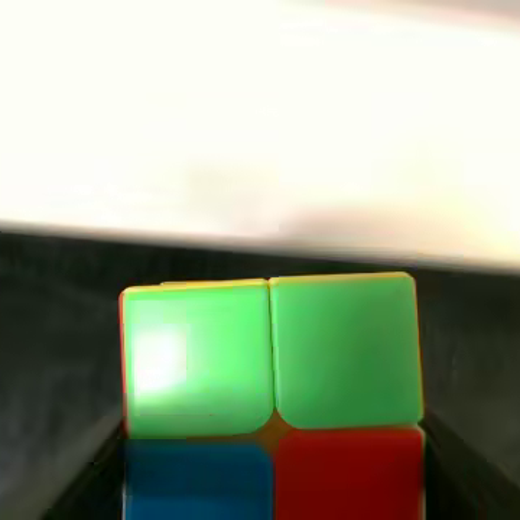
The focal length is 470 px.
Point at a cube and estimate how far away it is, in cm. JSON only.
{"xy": [344, 317], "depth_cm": 8.1}
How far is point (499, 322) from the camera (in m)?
0.32
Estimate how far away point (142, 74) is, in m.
0.24
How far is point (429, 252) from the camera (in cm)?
23.3
